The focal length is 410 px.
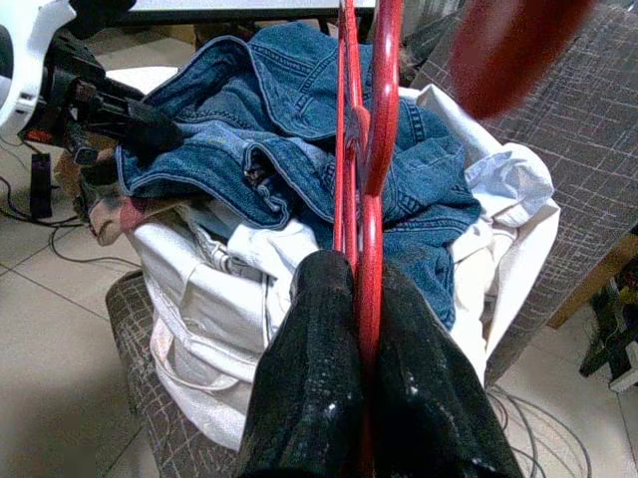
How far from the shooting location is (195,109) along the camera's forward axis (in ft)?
1.060

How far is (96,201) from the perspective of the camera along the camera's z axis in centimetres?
29.1

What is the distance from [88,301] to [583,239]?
3.100 ft

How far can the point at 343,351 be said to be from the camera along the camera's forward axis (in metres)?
0.062

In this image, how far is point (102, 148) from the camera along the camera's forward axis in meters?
0.299

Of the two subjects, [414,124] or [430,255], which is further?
[414,124]

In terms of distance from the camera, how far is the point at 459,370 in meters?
0.062

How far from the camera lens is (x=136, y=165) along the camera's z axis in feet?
0.875

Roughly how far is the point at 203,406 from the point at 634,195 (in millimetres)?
483

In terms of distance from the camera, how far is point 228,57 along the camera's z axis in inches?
13.06

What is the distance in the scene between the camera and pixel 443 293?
0.821 feet

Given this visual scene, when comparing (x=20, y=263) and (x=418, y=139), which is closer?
(x=418, y=139)

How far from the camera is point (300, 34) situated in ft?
1.324

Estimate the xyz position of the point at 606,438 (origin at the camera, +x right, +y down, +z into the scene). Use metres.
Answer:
(0.641, 0.448, 0.893)

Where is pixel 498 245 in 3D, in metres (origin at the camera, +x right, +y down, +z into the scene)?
(0.155, 0.008, 0.344)

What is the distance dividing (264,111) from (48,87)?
0.154 meters

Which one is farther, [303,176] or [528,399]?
[528,399]

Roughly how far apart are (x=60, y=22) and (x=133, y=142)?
0.246ft

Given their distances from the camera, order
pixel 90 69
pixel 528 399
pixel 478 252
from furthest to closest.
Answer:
pixel 528 399, pixel 478 252, pixel 90 69

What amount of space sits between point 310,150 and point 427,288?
4.52 inches

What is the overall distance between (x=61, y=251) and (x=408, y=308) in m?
1.119

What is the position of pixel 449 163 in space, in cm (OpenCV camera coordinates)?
(10.7, -5.9, 32.8)

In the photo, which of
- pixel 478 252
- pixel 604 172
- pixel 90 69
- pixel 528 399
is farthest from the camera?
pixel 528 399
